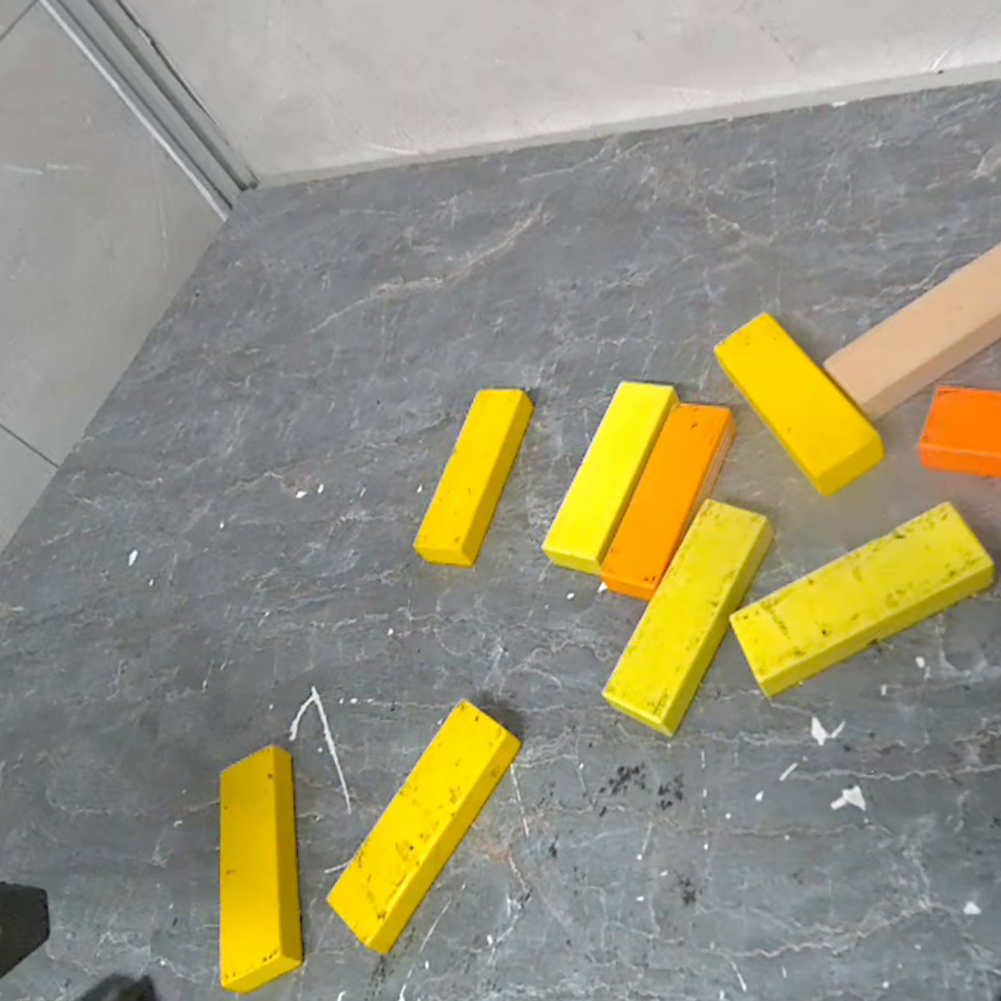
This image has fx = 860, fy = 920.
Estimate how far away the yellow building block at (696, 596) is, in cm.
32.9
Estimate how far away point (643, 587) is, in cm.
35.4
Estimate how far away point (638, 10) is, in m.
0.518
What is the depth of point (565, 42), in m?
0.553
